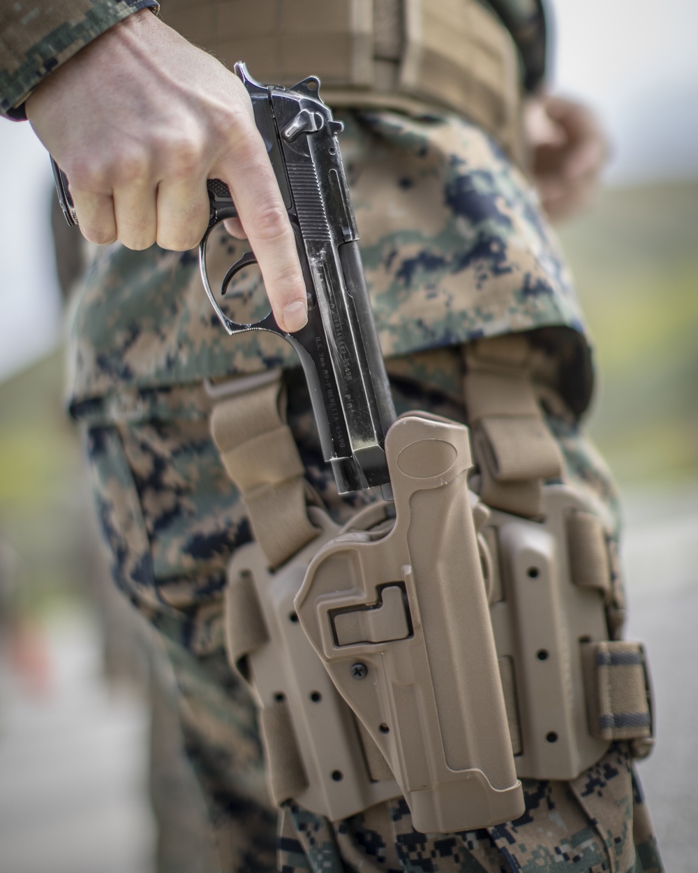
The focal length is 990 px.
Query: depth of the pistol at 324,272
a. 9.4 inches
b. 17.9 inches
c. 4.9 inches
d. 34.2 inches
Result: b.
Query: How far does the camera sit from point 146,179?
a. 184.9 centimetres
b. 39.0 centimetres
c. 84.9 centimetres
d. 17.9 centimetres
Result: b.
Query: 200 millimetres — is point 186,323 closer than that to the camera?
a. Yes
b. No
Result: b.
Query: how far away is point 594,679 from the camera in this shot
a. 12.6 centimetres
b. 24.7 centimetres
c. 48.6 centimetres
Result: c.
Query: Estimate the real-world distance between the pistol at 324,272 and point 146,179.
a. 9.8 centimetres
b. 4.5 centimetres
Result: a.
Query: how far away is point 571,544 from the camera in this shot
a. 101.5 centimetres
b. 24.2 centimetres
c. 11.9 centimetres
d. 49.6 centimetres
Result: d.
